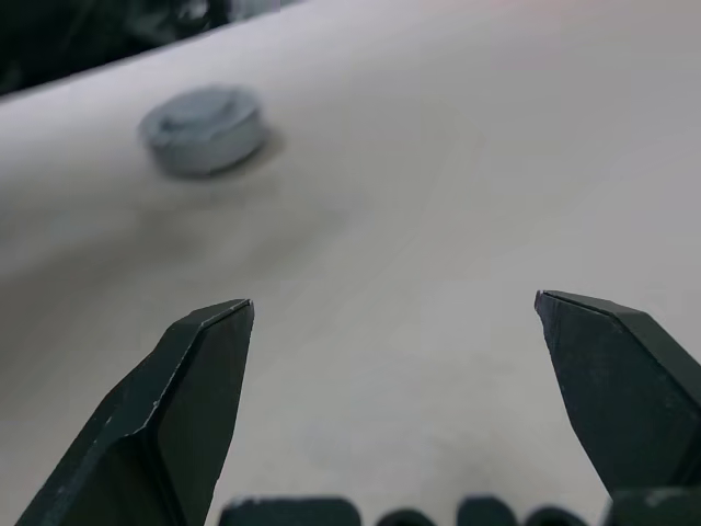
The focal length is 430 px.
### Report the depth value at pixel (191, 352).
Maybe 0.070 meters.

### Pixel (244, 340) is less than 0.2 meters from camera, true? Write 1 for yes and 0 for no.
1

